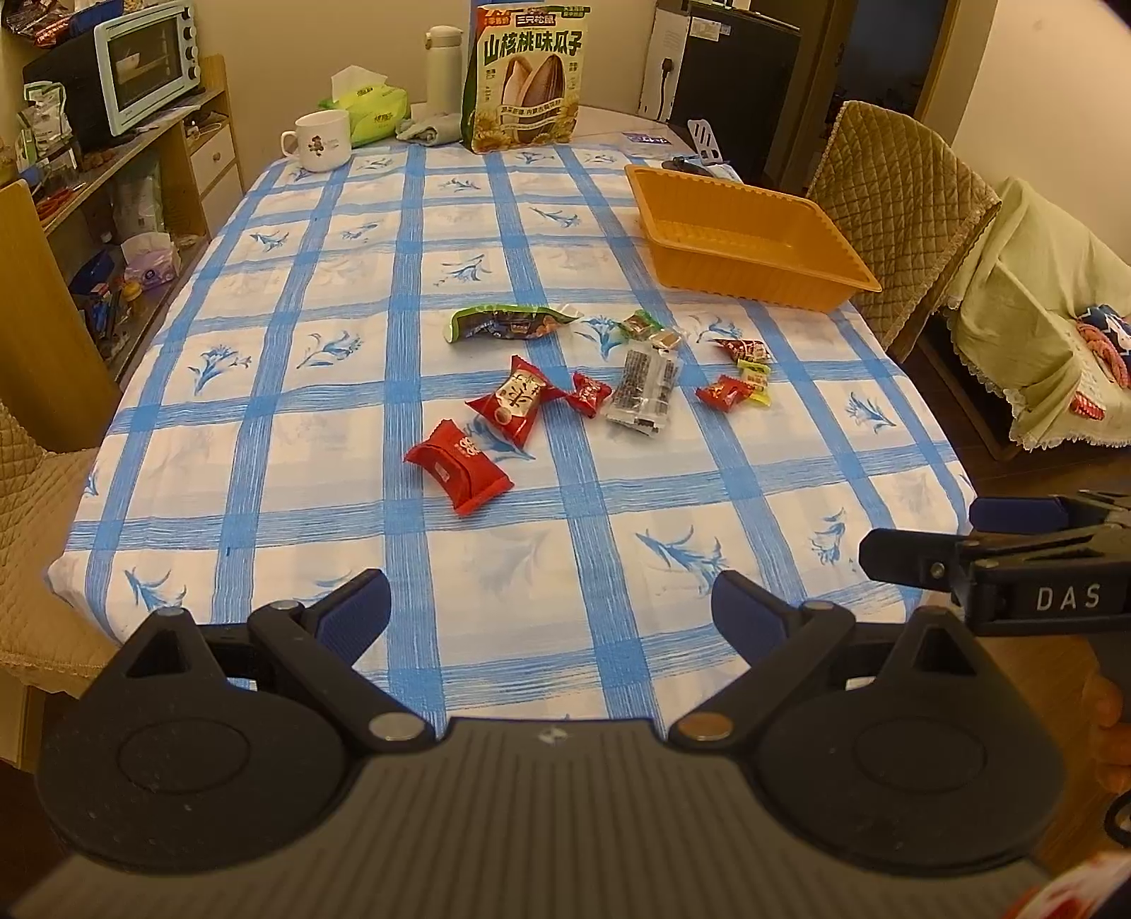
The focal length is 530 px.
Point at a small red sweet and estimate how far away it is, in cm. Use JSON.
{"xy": [591, 394], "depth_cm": 38.8}
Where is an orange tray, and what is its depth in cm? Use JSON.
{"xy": [697, 221], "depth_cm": 62.6}
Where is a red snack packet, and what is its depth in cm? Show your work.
Location: (449, 454)
Opposite edges: (427, 438), (488, 501)
Span in the image = sqrt((488 - 427)^2 + (501 - 438)^2) = 88 px
Real span: about 5.7 cm
Depth = focal length * real span / span in the image = 530 * 5.7 / 88 = 34.3 cm
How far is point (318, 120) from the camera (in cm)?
62.9
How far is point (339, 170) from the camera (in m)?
0.673
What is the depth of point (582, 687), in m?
0.274
